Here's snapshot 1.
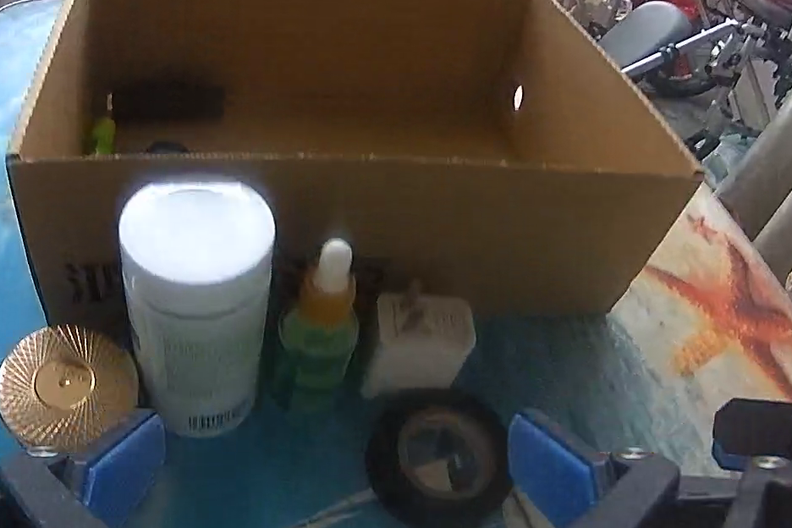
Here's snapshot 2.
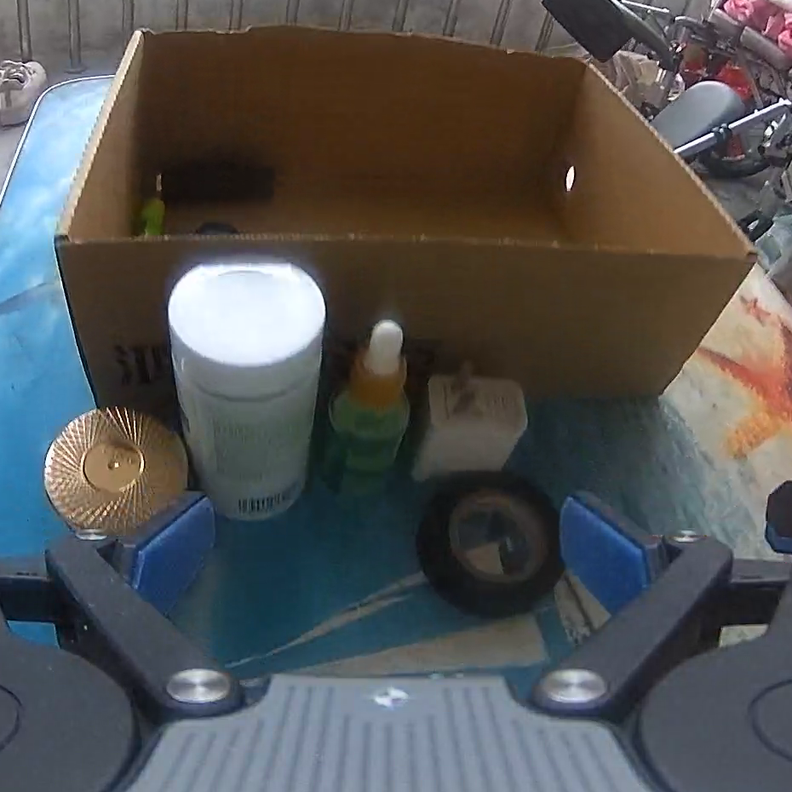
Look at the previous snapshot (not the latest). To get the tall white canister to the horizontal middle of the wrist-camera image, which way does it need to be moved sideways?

right

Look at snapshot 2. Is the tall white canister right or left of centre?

left

